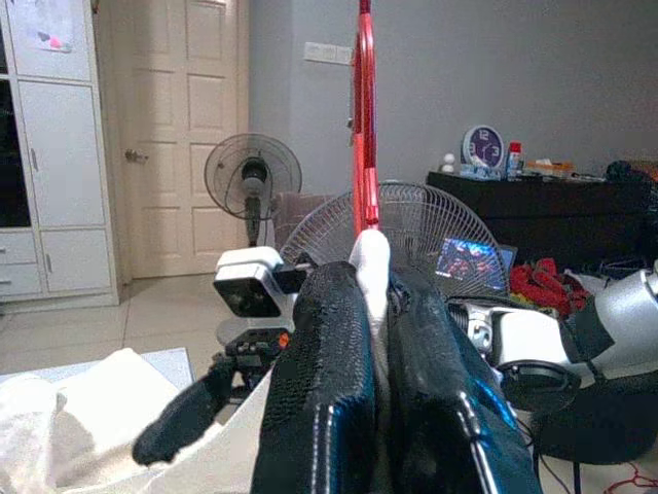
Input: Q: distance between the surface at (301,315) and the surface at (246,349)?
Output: Looks like 0.216 m.
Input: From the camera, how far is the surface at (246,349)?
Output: Around 0.278 m.
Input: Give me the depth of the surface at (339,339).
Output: It's roughly 0.065 m from the lens.
